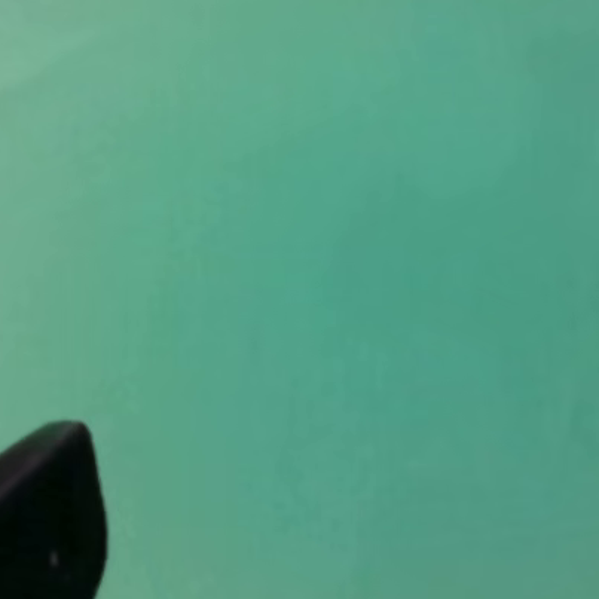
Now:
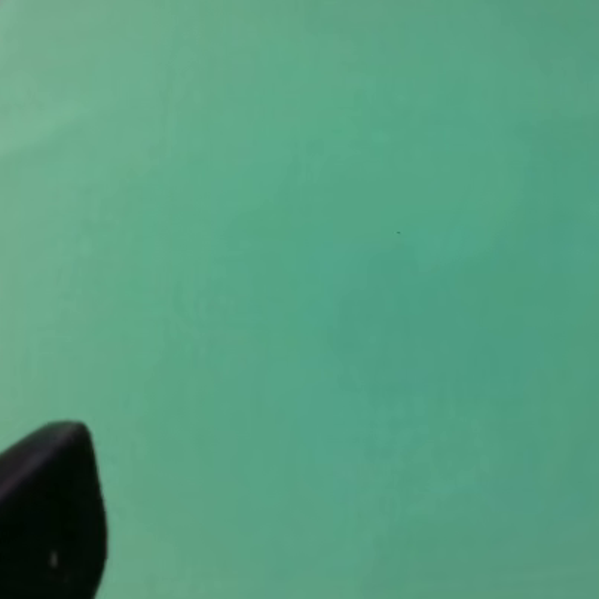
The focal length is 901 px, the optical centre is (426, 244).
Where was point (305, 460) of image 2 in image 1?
[305, 414]
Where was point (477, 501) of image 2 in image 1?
[480, 456]
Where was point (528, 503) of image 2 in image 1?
[531, 458]
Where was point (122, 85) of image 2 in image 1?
[111, 21]
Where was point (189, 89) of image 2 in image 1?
[181, 26]
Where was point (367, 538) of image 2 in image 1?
[368, 493]
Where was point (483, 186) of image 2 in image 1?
[489, 130]
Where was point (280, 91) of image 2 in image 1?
[276, 28]
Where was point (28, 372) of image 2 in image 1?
[21, 324]
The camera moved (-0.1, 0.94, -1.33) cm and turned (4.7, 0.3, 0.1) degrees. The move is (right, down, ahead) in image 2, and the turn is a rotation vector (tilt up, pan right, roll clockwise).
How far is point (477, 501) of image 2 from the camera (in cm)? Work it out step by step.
Same point in image 1: (480, 456)
Lens distortion: small
Corrected for the turn = (480, 456) rotated by (-4.7, -0.3, -0.1) degrees = (477, 536)
Disparity in y = 536 − 501 = 35 px
Pixels from centre = 536 − 244 = 292 px
Depth = (focal length × move down − pixels from centre × move ahead) ÷ disparity = (901 × 0.94 − 292 × (-1.33)) ÷ 35 = (846.94 − (-388.36)) ÷ 35 = 1235.3 ÷ 35 = 35.3 cm
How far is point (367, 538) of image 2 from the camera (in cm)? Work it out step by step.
Same point in image 1: (368, 493)
Lens distortion: small
Corrected for the turn = (368, 493) rotated by (-4.7, -0.3, -0.1) degrees = (362, 575)
Disparity in y = 575 − 538 = 37 px
Pixels from centre = 575 − 244 = 331 px
Depth = (focal length × move down − pixels from centre × move ahead) ÷ disparity = (901 × 0.94 − 331 × (-1.33)) ÷ 37 = (846.94 − (-440.23)) ÷ 37 = 1287.17 ÷ 37 = 34.8 cm
